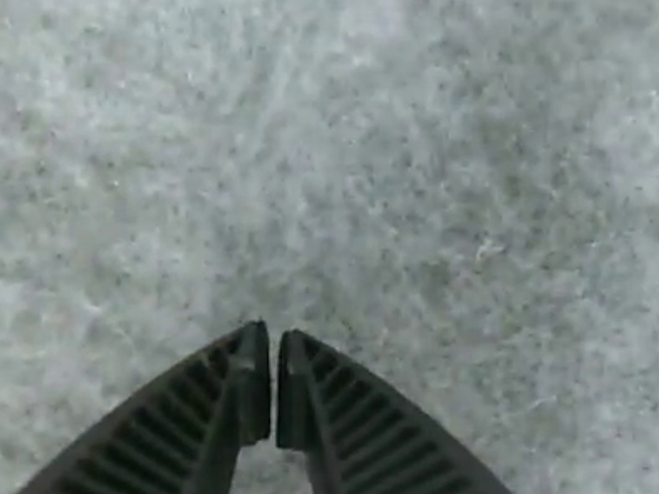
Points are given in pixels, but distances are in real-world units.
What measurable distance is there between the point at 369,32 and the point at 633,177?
0.057 meters

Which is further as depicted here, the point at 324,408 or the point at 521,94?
the point at 521,94

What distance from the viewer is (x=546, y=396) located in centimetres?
14.0

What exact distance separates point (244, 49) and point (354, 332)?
0.176ft

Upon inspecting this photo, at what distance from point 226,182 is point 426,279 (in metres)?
0.040

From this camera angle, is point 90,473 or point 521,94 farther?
point 521,94

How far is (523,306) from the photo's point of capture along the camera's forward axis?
5.48 inches

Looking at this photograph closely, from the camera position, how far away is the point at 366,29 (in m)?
0.134

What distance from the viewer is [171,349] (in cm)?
12.9

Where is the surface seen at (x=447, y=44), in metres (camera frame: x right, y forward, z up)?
(0.022, 0.136, 0.037)

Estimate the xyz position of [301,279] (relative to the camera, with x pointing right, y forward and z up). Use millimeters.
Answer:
(-5, 132, -6)

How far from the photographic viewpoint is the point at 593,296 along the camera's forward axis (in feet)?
0.464

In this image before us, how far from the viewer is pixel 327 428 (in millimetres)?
102

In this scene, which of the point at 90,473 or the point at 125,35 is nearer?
the point at 90,473

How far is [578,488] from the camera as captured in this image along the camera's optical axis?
0.464ft

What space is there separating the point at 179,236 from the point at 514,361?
6.5cm

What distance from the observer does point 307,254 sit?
0.434 ft

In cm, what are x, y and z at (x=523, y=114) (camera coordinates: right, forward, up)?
(3.6, 13.9, 2.5)

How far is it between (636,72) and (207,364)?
96 mm

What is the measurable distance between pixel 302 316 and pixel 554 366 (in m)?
0.048

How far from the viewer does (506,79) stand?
0.452ft
